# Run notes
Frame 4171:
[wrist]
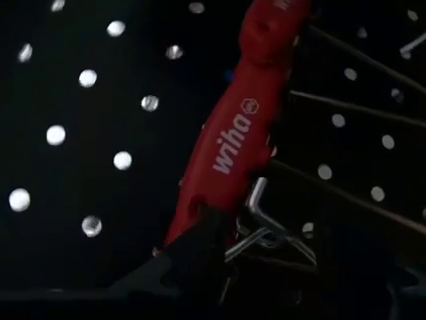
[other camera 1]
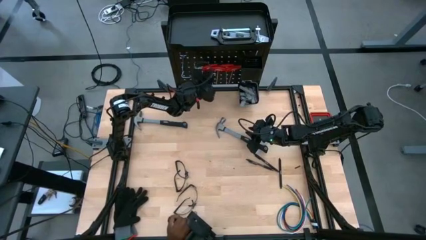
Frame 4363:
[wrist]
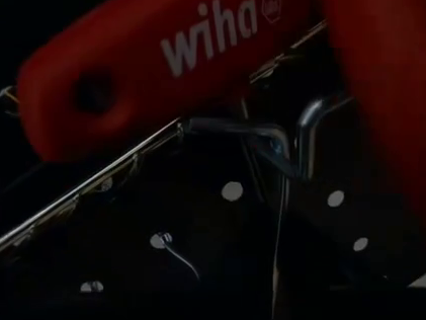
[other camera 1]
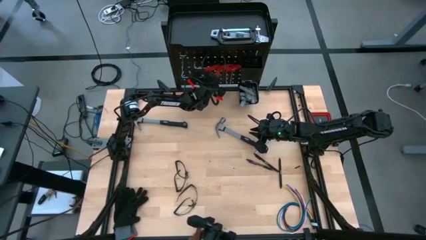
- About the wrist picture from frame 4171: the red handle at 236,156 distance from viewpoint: 12 cm
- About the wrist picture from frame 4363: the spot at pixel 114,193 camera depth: 11 cm
